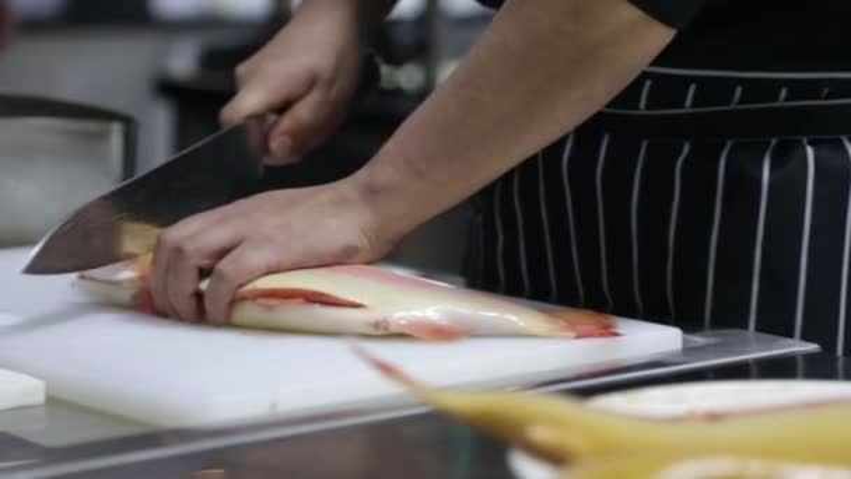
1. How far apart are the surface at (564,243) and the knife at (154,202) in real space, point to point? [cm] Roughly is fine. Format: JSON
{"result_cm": 33}
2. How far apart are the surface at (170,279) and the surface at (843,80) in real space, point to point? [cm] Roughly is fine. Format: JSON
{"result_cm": 52}
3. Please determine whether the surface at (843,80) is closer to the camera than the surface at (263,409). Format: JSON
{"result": false}
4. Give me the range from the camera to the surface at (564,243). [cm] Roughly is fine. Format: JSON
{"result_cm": 214}
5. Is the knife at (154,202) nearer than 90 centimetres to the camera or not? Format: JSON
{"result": false}
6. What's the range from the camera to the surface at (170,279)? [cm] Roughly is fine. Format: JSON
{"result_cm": 191}
